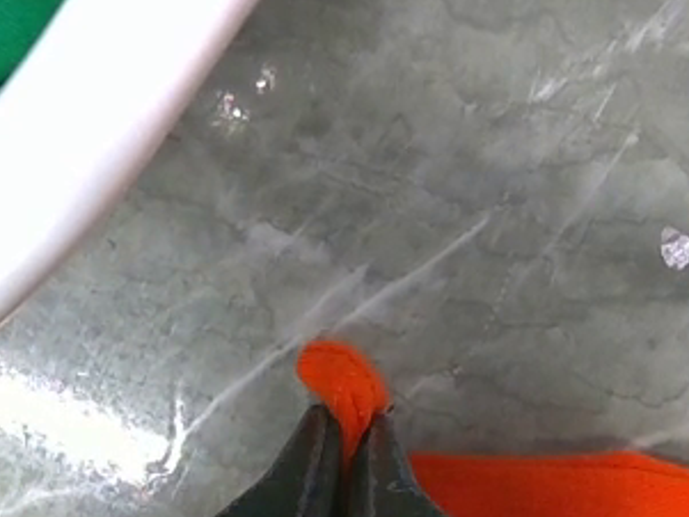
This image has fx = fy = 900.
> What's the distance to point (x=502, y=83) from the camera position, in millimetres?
Approximately 148 millimetres.
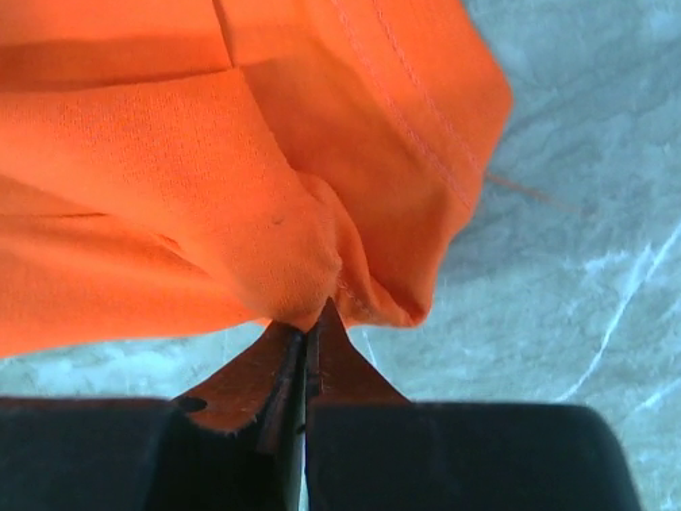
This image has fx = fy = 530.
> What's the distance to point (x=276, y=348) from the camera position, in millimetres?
Approximately 103 millimetres.
